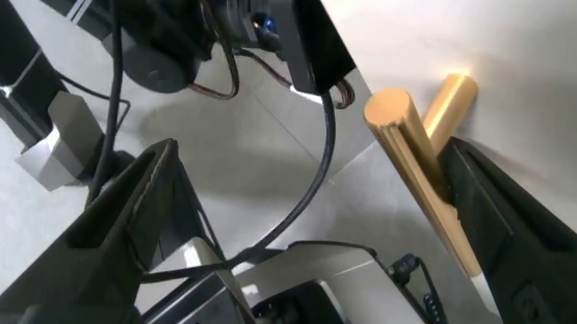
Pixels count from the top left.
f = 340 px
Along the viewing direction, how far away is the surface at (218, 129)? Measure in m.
about 0.671 metres

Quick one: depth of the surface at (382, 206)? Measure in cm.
about 79.1 centimetres

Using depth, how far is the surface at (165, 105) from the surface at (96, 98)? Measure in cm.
about 11.1 centimetres

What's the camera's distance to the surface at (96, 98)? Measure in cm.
about 56.3 centimetres

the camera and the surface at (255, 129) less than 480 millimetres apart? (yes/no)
no

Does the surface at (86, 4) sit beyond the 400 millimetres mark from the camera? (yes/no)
no

